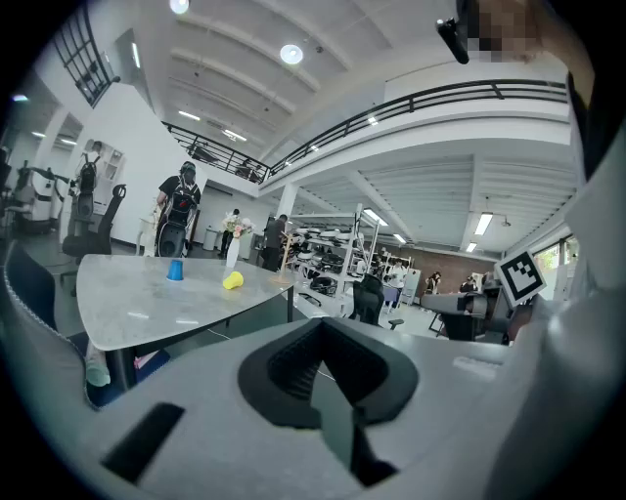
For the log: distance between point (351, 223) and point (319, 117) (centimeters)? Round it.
372 cm

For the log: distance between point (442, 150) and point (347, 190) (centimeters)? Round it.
246 cm

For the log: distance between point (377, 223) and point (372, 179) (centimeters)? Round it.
114 cm

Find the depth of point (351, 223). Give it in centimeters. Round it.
Around 274 cm.

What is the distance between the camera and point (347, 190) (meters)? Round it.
Roughly 3.54 m from the viewpoint.

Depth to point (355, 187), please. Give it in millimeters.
Maybe 3275 mm.

